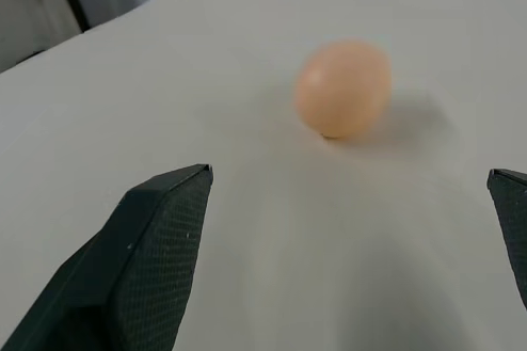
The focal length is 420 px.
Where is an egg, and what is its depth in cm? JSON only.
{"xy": [342, 89], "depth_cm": 19.5}
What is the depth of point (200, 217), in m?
0.095
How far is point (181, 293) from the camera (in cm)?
8.2
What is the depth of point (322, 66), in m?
0.198
